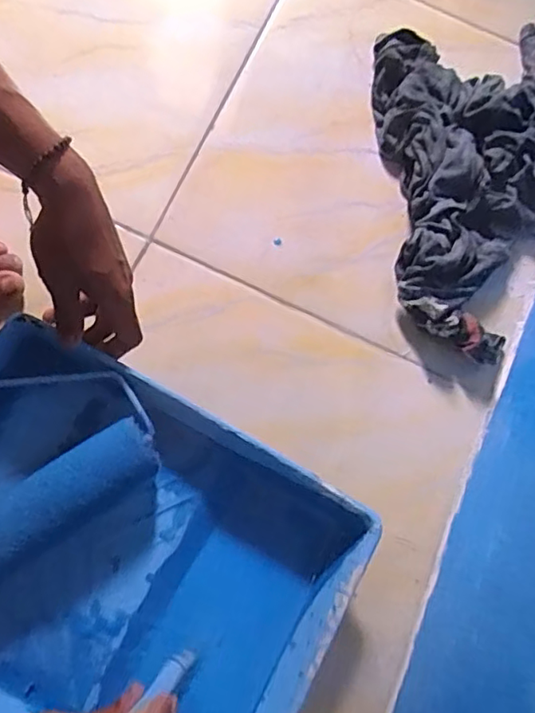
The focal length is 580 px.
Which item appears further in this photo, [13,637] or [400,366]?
[400,366]

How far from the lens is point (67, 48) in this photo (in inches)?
23.78

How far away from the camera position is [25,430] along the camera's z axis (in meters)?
0.472

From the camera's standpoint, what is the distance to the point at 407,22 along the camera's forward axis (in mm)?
652

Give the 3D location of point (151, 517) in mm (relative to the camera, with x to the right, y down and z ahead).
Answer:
(-102, 137, 484)

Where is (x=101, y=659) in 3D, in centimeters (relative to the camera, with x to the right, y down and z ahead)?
(-13.5, 24.1, 44.8)

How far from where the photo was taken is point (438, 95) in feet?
1.967

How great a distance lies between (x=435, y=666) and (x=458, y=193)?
41.7 centimetres

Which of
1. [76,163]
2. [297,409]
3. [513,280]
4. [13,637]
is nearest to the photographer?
[76,163]

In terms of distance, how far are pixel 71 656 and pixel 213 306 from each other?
12.87 inches

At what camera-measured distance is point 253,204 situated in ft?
1.949

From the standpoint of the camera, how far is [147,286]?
1.813 ft

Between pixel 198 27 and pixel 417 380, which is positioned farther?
pixel 198 27

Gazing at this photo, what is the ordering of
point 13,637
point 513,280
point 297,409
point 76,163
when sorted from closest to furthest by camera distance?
1. point 76,163
2. point 13,637
3. point 297,409
4. point 513,280

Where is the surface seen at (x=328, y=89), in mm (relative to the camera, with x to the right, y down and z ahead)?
(60, -286, 638)

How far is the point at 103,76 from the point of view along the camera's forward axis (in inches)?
23.92

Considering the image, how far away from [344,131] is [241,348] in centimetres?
25.9

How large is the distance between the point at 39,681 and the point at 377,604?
0.290 metres

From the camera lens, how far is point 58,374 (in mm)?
462

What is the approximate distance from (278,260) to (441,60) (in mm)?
266

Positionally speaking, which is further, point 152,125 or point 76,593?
point 152,125

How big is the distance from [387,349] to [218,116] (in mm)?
299

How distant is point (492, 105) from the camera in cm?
61.0
